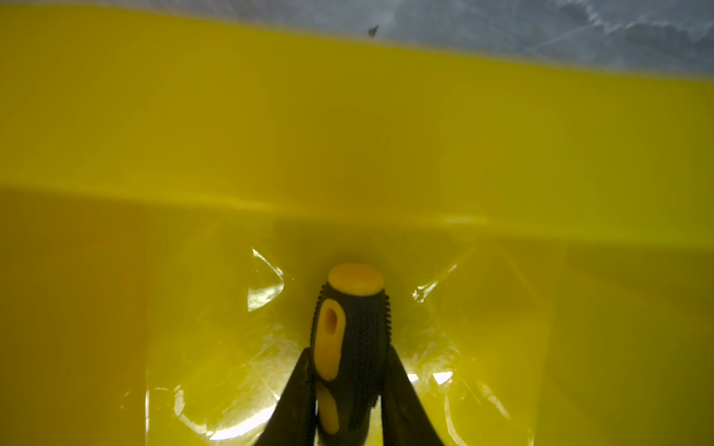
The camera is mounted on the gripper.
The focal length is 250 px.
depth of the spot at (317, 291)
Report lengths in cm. About 10 cm.
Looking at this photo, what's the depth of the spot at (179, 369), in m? About 0.10 m.
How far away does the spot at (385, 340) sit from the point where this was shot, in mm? About 77 mm.
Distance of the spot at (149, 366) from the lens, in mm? About 94 mm.
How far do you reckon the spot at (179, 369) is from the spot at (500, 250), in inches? About 5 in.
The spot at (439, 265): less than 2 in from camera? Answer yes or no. No.
